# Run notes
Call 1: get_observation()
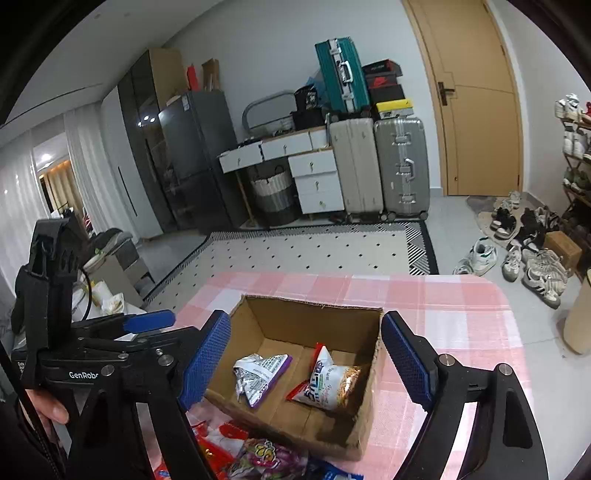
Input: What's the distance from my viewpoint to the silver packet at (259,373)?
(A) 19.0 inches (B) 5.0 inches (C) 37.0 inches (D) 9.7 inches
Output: (D) 9.7 inches
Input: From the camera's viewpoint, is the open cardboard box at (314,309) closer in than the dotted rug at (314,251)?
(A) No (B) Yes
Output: (B) Yes
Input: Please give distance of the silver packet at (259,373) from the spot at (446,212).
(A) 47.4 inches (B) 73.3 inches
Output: (B) 73.3 inches
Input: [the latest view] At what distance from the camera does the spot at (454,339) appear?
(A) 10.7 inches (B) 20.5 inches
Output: (A) 10.7 inches
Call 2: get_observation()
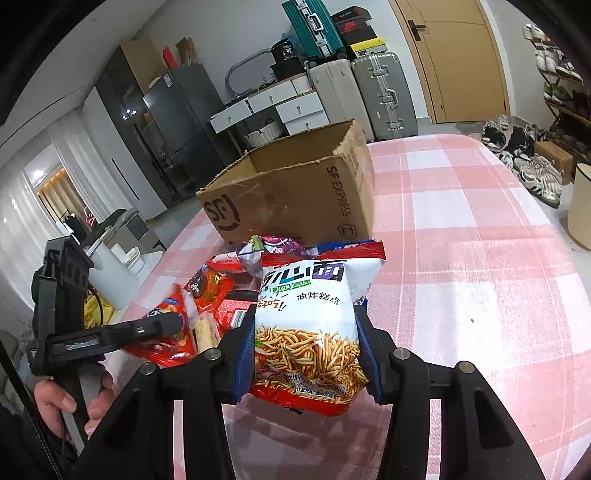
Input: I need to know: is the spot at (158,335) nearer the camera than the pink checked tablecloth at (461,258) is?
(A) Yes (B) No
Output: (A) Yes
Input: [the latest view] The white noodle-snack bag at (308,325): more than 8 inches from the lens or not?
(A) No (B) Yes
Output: (A) No
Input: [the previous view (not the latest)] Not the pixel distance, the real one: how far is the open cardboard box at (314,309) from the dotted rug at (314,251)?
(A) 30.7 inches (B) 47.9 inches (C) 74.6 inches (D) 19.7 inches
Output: (B) 47.9 inches
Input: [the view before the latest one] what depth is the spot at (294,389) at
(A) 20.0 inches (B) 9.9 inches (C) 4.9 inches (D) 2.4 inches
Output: (B) 9.9 inches
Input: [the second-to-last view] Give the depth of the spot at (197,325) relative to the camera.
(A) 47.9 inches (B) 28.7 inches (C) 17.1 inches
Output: (C) 17.1 inches
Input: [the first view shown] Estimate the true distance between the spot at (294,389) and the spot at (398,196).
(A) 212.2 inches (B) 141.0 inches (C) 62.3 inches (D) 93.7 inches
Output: (C) 62.3 inches
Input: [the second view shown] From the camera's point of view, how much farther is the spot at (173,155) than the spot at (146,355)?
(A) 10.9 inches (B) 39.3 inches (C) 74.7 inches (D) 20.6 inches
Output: (C) 74.7 inches
